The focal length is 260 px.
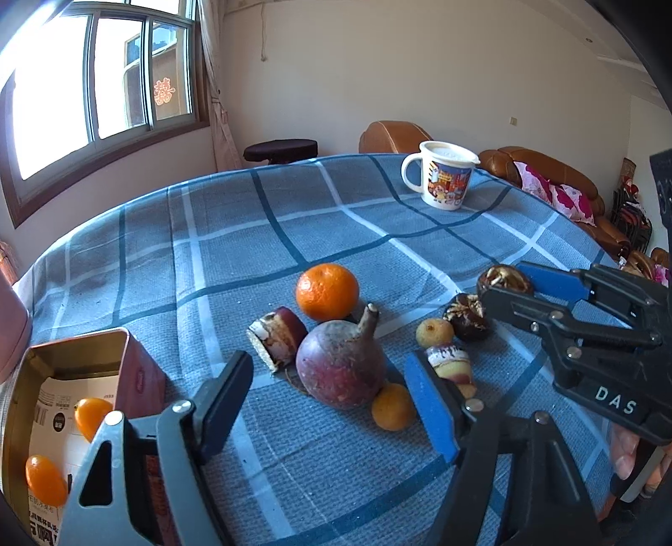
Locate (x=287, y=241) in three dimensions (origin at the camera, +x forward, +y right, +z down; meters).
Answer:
(0.294, -0.047, -0.054)

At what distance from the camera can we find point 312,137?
210.4 cm

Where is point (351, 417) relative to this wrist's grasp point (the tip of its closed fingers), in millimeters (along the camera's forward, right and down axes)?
(9, 14, 43)

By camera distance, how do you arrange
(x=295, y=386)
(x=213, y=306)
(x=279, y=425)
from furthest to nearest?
(x=213, y=306) > (x=295, y=386) > (x=279, y=425)

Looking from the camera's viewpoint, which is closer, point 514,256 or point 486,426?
point 486,426

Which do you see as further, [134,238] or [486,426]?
[134,238]

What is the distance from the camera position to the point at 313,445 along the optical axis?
0.125m

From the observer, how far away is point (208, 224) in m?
0.299

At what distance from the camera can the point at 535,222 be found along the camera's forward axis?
29.3cm

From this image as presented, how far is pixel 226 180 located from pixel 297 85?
2209 millimetres

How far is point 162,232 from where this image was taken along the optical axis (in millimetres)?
277

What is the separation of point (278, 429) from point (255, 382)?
0.121ft

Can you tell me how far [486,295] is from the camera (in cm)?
12.6

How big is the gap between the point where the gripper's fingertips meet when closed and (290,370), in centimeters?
4.8

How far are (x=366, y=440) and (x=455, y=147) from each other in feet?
1.482

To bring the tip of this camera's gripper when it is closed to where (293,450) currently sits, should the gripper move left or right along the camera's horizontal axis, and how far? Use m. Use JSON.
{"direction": "left", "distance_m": 0.019}

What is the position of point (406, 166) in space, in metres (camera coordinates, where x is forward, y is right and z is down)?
(0.373, 0.127, -0.198)

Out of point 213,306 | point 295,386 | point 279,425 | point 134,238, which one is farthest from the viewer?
point 134,238

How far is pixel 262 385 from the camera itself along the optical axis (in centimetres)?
15.5

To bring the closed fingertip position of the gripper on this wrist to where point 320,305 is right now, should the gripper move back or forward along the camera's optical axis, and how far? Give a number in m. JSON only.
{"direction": "forward", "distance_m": 0.050}

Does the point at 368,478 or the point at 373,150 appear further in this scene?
the point at 373,150

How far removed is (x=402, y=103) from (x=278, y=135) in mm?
1198

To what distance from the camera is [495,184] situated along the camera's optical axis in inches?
14.70

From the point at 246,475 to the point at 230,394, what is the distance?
69mm

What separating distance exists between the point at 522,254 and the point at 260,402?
1.191 ft

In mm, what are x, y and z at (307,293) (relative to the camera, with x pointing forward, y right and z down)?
(183, -15, 4)

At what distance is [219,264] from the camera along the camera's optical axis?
25.0cm
